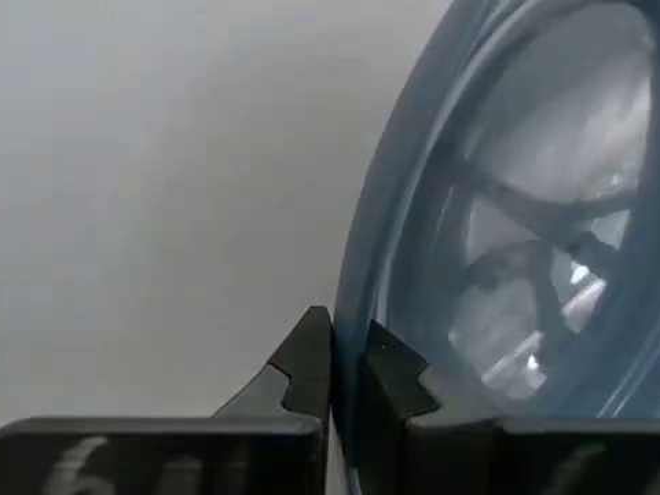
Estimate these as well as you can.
Weighing pixel 279,360 against pixel 215,124 for camera distance, the nearer is pixel 279,360.
Measured from the camera, pixel 193,211 is 14.0 cm away.
Of pixel 260,392 and pixel 165,370, the more remote from the camera is pixel 165,370.
Pixel 642,68 lies at roughly 14.8 cm from the camera.
The camera sees pixel 615,388 at a depth of 17.3 cm.
